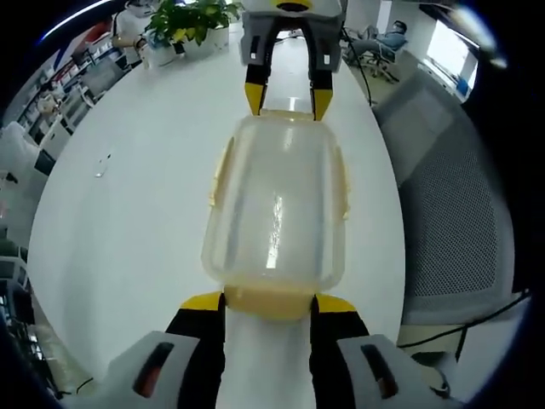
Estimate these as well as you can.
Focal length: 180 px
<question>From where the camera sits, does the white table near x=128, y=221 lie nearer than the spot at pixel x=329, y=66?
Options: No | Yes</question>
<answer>No</answer>
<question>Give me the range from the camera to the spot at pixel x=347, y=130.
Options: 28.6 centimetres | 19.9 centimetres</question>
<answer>28.6 centimetres</answer>
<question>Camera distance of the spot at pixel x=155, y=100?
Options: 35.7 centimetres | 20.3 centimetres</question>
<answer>35.7 centimetres</answer>
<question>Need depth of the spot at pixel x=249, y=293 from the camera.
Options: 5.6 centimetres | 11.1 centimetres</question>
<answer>11.1 centimetres</answer>
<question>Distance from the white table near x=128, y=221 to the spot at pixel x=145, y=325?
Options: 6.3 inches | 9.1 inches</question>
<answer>6.3 inches</answer>
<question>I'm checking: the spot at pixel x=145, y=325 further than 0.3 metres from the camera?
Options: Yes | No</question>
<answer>No</answer>
